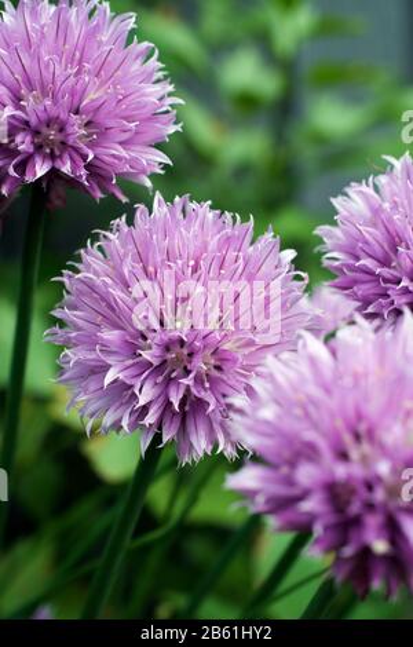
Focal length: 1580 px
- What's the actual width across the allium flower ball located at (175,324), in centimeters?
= 4
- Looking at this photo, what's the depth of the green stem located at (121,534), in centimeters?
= 23
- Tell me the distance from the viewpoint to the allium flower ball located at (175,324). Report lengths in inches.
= 9
